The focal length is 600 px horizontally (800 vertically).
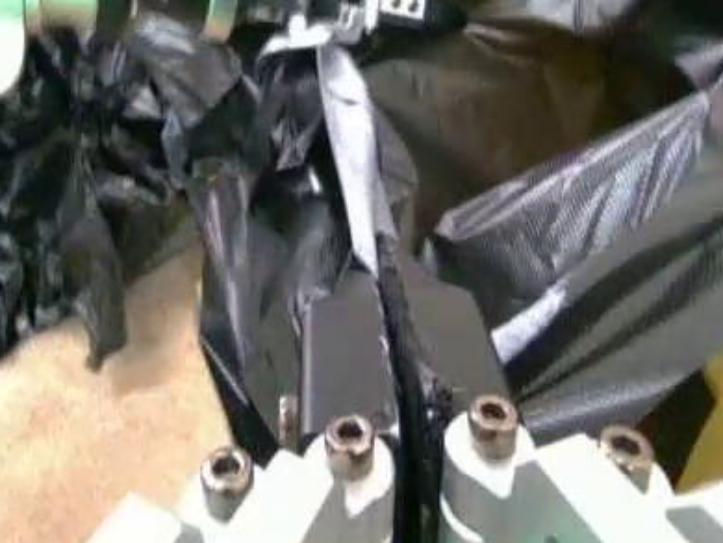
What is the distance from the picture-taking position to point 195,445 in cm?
60.1

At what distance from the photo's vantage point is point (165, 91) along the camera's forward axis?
0.739 m

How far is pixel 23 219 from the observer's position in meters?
0.696

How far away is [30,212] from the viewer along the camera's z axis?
2.286 feet

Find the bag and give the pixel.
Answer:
(597, 193)
